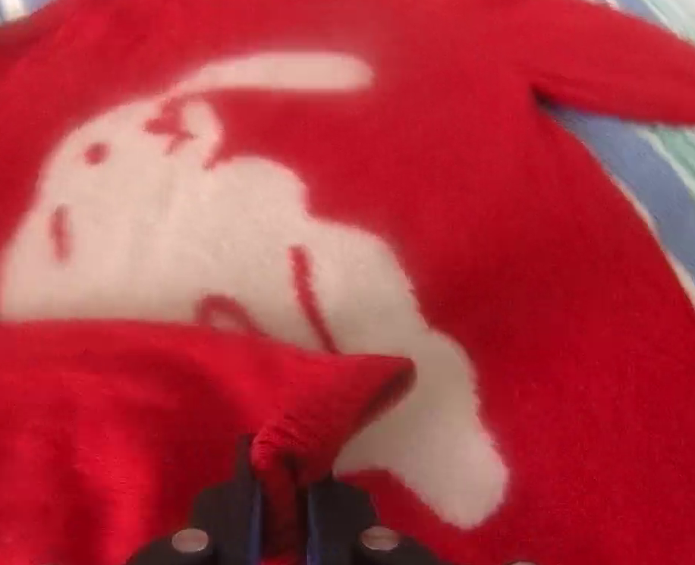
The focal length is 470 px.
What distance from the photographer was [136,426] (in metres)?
0.120

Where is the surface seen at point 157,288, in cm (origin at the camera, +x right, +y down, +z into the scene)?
(-6.3, 0.1, 14.6)

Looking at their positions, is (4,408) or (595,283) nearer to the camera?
(4,408)

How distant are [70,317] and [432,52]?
0.656ft

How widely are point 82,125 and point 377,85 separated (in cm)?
13.1

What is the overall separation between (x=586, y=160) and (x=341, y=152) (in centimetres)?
11.9

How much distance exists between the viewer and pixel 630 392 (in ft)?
0.511

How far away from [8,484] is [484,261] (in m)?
0.182

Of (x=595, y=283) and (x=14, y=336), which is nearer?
(x=14, y=336)

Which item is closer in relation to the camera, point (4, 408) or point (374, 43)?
point (4, 408)

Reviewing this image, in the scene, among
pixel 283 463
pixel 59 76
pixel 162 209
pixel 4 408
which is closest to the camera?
pixel 283 463

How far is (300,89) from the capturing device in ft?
0.620

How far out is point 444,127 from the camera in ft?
0.626

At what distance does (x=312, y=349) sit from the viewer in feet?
0.473

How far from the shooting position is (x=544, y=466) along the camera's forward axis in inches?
5.47

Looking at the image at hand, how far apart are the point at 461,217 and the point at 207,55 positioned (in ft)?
0.442

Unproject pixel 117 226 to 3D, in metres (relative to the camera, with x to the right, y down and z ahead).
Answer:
(-0.082, -0.022, 0.154)

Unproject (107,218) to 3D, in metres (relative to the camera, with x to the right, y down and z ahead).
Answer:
(-0.087, -0.026, 0.155)

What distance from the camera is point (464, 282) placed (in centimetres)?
16.2

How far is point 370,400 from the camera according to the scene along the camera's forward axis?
123 mm

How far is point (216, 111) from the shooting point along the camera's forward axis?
0.179 meters

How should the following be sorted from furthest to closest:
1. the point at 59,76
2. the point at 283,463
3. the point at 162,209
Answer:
the point at 59,76
the point at 162,209
the point at 283,463
